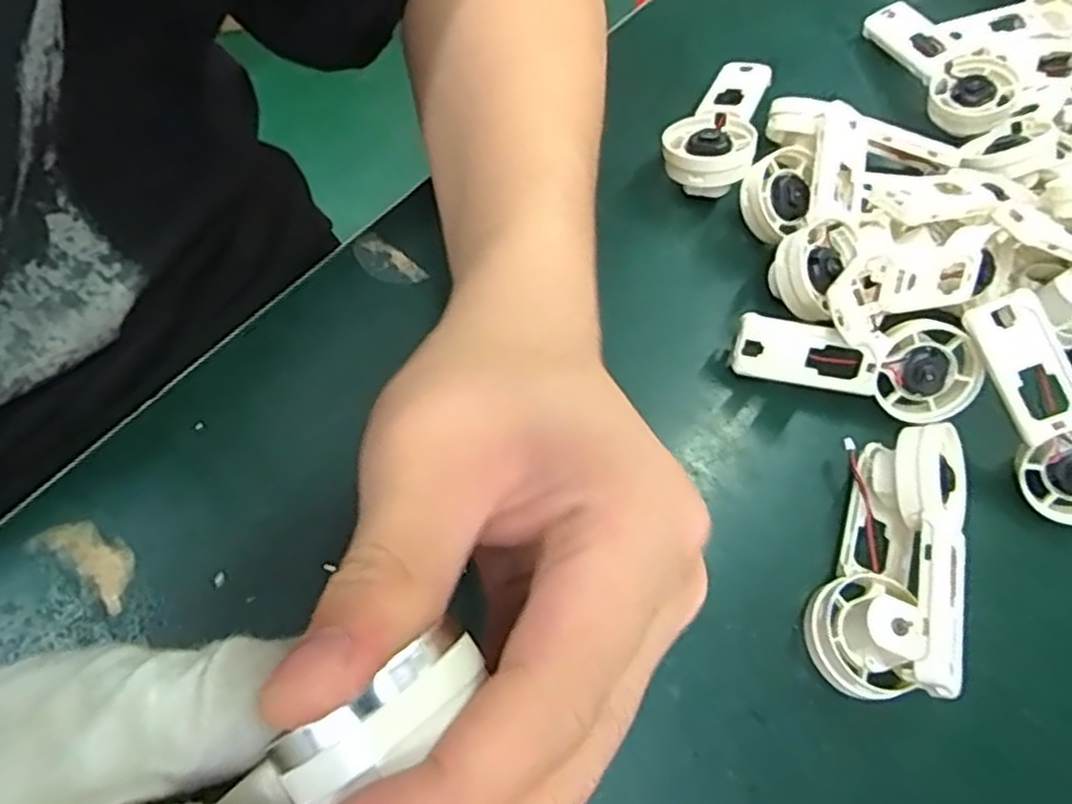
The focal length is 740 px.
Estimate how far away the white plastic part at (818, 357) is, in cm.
29.3
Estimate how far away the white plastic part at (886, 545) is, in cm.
25.6
